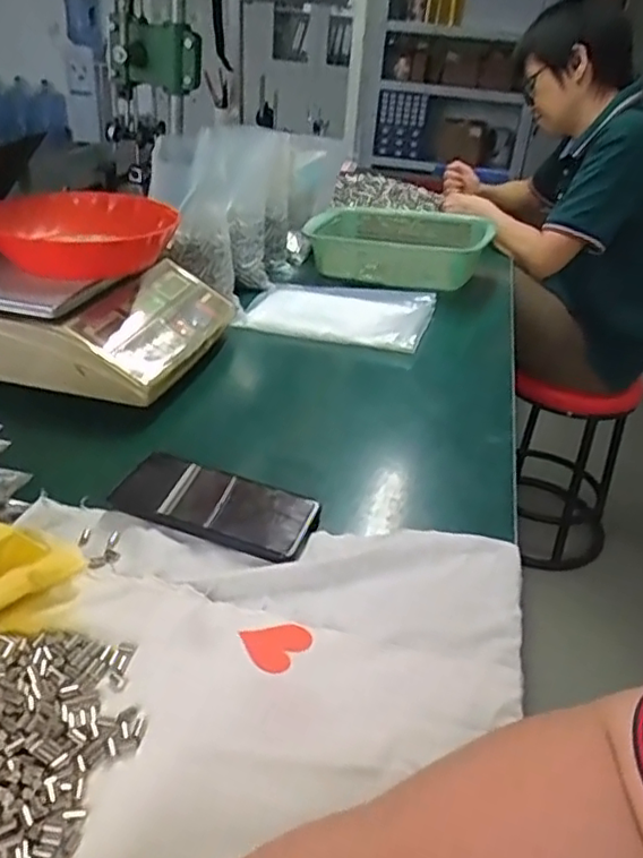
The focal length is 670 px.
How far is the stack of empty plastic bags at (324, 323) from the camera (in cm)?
96.9
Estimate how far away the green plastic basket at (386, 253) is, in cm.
114.8
